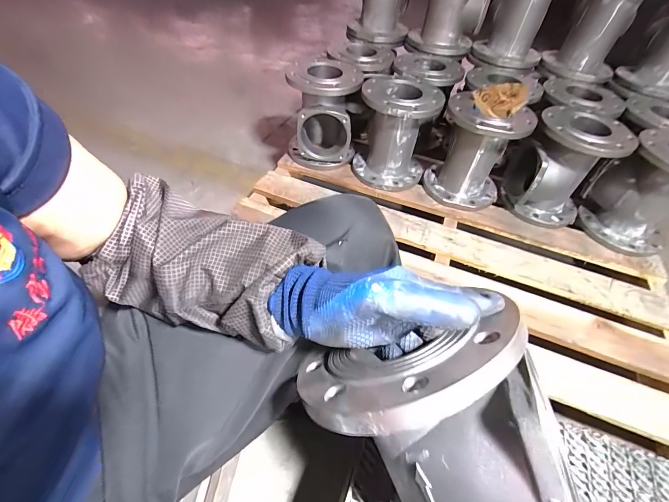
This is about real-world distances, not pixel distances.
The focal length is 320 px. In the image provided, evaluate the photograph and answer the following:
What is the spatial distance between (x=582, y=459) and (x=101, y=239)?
671 millimetres

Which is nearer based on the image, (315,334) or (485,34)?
(315,334)

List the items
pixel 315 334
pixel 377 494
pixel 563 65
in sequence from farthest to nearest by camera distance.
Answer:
pixel 563 65 > pixel 377 494 > pixel 315 334

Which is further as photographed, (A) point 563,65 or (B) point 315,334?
(A) point 563,65

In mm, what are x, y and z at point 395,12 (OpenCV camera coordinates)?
(213, -832, 1128)

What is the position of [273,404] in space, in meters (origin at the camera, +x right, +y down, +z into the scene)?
(-0.066, 0.166, 0.351)

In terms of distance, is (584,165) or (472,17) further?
(472,17)

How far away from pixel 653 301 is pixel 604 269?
112mm

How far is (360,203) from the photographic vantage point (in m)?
0.355

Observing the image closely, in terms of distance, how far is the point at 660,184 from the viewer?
0.742 m

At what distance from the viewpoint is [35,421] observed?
183mm

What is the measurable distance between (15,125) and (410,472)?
371mm

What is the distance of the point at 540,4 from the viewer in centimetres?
92.8

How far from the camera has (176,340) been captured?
0.314 m

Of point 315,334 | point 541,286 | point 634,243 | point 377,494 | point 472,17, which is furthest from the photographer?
point 472,17

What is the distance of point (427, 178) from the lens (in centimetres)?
99.3

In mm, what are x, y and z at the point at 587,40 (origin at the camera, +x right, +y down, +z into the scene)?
(719, -598, 920)

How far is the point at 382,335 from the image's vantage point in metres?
0.261

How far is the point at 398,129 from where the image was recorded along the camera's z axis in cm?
85.6

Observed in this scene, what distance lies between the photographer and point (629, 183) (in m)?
0.789

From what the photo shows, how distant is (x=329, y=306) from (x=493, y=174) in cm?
100.9

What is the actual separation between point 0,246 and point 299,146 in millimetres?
894

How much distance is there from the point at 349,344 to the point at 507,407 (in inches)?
4.95
